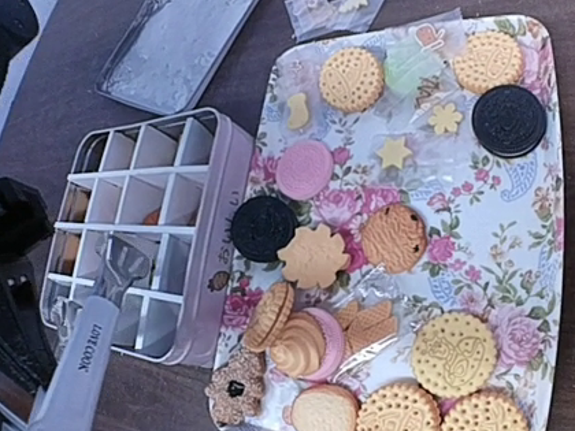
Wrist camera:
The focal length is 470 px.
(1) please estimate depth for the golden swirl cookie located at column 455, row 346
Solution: 23.7 cm
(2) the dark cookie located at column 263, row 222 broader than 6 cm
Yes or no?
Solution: no
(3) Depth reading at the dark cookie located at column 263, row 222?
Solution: 31.3 cm
